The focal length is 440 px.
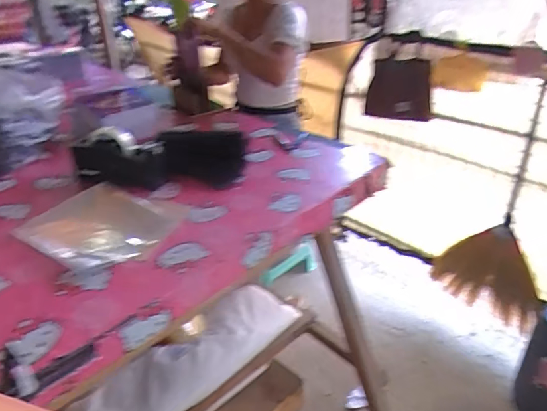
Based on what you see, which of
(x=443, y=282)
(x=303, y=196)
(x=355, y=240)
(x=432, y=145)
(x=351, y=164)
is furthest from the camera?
(x=355, y=240)

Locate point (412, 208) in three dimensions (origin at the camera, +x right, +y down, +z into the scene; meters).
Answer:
(0.590, 0.011, 1.815)

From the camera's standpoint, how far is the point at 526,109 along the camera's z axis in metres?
1.342

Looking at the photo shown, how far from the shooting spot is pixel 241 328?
135.1 cm

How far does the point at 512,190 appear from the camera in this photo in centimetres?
146.8

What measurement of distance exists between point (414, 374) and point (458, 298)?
40.7 cm

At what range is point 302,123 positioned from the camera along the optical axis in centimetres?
189.7

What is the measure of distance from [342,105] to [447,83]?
54.1 centimetres

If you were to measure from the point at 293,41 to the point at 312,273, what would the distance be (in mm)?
1106

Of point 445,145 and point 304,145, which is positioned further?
point 445,145

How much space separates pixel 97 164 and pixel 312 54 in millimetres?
1143

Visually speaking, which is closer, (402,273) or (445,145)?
(445,145)

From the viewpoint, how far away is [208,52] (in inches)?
89.36

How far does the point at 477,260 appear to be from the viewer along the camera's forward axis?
166.8 centimetres

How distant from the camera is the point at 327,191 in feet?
3.301

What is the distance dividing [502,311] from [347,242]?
0.758 meters

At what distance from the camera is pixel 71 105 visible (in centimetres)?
136.9

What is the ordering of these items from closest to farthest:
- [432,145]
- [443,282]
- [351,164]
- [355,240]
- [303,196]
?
[303,196]
[351,164]
[432,145]
[443,282]
[355,240]

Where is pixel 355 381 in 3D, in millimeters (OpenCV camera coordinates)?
(293, 622, 1553)

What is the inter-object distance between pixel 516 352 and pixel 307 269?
94.0cm

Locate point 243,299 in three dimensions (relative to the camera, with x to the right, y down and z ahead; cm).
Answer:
(-9.9, 31.9, 151.0)

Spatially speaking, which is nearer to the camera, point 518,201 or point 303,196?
point 303,196

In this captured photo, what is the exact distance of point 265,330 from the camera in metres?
1.349
